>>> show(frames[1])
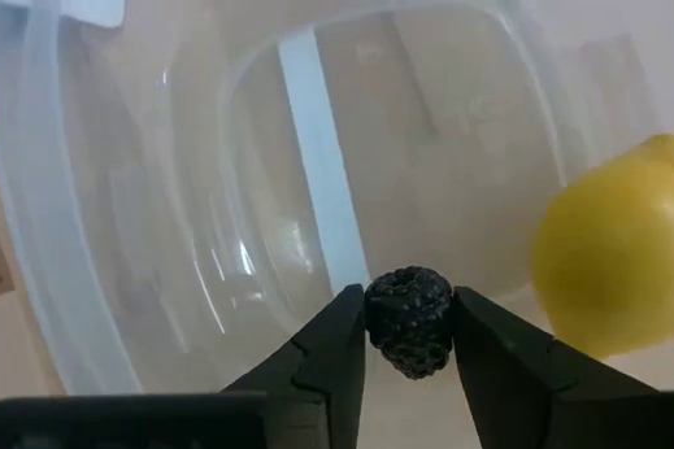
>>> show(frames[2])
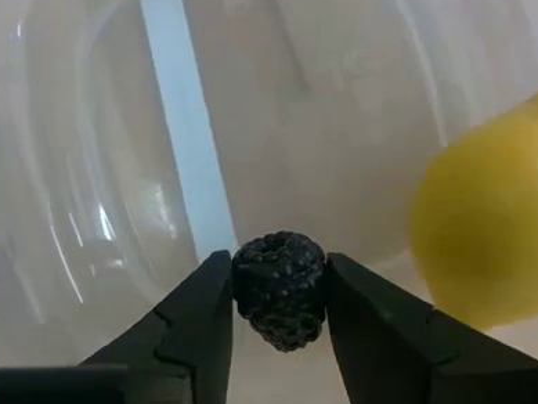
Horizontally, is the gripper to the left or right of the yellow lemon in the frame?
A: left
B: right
A: left
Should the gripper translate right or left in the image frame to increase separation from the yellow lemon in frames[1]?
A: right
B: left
B: left
